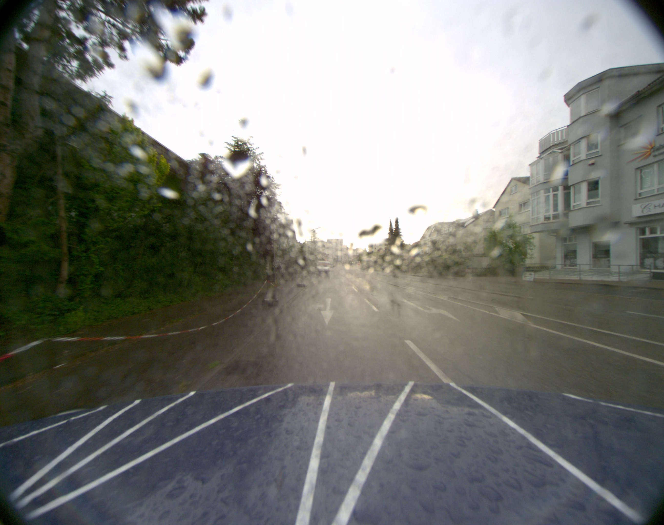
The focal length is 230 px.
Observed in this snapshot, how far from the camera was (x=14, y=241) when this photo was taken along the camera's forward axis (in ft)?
15.8

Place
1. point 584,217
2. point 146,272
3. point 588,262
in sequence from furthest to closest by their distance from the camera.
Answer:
point 588,262 → point 584,217 → point 146,272

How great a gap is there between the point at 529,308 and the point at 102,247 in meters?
13.7

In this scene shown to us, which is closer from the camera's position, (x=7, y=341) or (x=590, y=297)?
(x=7, y=341)

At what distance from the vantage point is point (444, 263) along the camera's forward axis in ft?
89.9

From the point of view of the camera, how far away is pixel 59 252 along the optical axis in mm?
6656

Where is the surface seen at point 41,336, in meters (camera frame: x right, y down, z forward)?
(-5.92, 1.45, 4.73)

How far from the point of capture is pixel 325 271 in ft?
110

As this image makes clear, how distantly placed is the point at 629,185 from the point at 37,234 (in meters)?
24.9

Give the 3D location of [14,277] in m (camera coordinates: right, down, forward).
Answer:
(-6.10, 0.24, 4.46)

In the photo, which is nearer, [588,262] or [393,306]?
[393,306]

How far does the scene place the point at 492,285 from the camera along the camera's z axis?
642 inches

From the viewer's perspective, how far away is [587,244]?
52.5 feet

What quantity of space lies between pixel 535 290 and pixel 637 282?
489cm

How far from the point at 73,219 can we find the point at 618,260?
2560cm

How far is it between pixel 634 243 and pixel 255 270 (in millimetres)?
23853

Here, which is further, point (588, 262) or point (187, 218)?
point (588, 262)

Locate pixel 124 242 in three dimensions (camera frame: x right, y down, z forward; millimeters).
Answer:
(-6721, -739, 7493)

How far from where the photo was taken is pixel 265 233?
16.1 metres

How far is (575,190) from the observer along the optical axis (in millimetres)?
15618

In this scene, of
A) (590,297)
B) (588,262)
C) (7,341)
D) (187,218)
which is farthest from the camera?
(588,262)

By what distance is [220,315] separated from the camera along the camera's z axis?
7939 mm

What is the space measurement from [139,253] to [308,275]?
2397 cm
